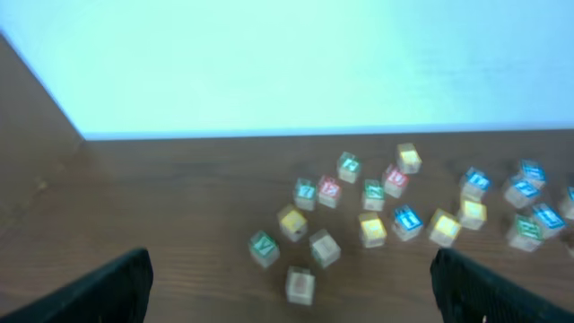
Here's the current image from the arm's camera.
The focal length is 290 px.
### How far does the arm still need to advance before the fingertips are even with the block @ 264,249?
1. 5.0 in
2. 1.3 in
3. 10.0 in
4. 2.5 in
3.

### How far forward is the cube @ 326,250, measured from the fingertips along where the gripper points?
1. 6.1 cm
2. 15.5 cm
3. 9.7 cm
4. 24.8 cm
4.

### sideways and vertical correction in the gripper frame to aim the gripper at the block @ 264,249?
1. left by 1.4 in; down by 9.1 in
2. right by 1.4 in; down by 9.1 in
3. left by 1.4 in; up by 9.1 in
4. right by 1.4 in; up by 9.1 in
1.

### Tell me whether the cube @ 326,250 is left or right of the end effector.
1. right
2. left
1.

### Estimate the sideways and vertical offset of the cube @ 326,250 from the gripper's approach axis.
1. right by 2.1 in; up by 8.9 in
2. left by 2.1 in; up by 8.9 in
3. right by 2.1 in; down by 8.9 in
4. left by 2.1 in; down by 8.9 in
3.

